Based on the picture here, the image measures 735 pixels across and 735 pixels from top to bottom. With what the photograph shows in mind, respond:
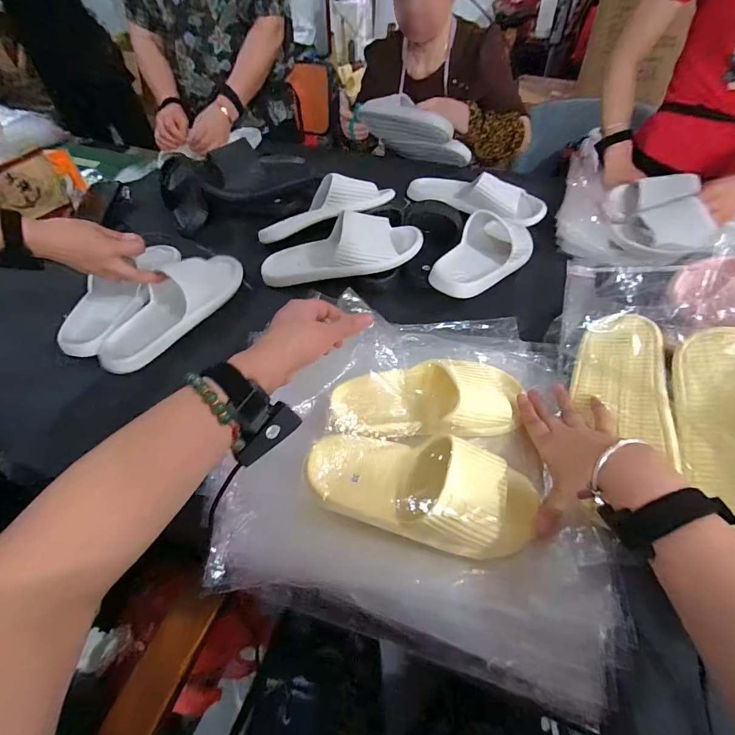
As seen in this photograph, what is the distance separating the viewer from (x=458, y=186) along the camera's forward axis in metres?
0.813

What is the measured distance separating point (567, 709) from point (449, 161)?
994 millimetres

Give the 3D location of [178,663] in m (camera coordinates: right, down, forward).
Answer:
(-0.229, 0.359, 0.456)

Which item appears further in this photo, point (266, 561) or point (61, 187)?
point (61, 187)

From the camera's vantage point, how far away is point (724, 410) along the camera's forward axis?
0.380 m

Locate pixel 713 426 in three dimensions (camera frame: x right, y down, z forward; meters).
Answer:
(0.349, 0.059, 0.379)

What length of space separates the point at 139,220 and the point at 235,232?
0.693 ft

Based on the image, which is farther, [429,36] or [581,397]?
[429,36]

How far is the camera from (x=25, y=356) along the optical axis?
2.000ft

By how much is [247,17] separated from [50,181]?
0.620m

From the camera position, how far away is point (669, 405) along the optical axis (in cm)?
40.4

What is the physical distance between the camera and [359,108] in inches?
36.01

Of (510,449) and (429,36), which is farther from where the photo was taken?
(429,36)

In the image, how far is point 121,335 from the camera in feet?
1.897

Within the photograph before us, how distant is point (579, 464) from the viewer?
1.197 ft

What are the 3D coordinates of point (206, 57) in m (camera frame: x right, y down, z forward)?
(-0.418, -0.807, 0.977)

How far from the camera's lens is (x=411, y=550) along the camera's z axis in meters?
0.400

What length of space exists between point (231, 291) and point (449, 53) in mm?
918

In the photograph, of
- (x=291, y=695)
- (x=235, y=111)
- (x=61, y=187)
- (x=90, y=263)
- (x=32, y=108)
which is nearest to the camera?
(x=291, y=695)

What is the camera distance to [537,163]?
4.510 feet

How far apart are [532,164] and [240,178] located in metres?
1.122

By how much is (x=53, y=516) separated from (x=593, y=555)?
0.443m

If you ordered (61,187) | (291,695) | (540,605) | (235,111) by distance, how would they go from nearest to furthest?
(540,605) → (291,695) → (61,187) → (235,111)
